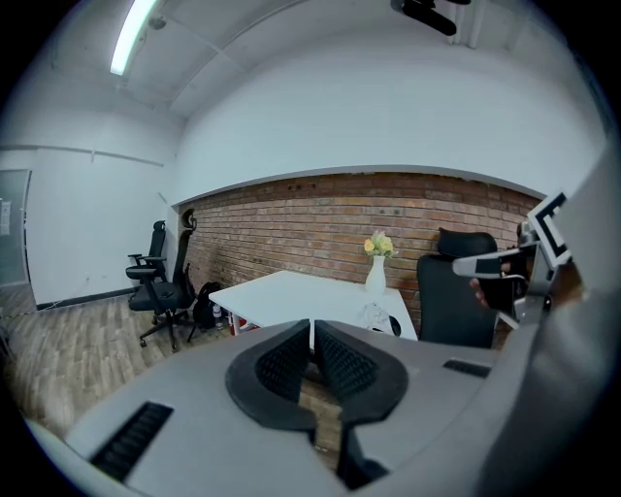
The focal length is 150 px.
Which has the larger depth value, pixel <371, 213> or the white vase located at <377, 276>? Tell me briefly.
The more distant is pixel <371, 213>.
Camera distance of pixel <347, 350> in m? A rough figure will do. Tell me briefly.
It's 0.07 meters away.
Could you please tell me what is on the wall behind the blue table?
The table is white; the wall is brick.
distance pixel <347, 350> and the white vase located at <377, 276>
Answer in m. A rough figure will do. Tell me briefly.
It's about 0.70 meters.
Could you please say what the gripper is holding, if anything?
Nothing; it appears to be empty.
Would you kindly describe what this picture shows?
A gripper's black jaws are seen in front of an office-like room with a table, flowers in a vase, black office chairs and a partly brick wall.
